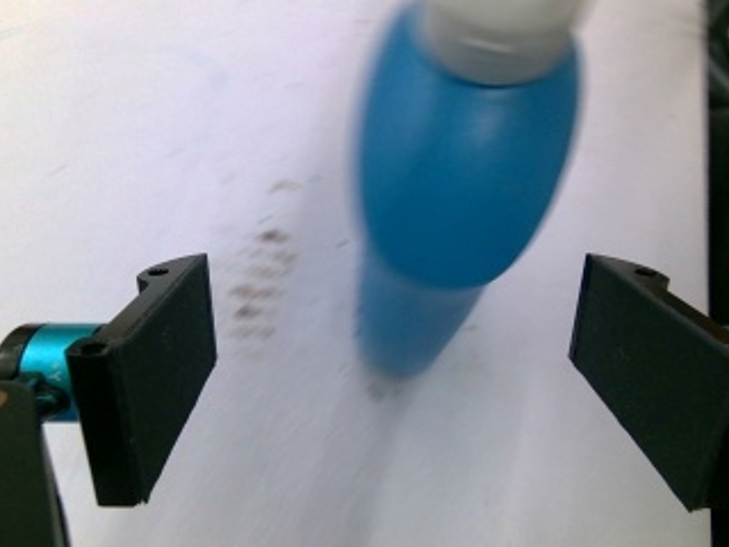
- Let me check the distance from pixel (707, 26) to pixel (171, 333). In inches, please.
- around 16.2 in
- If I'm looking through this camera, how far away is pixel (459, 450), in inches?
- around 9.5 in
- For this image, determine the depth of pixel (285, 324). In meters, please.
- around 0.262 m
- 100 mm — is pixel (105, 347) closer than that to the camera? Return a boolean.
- true
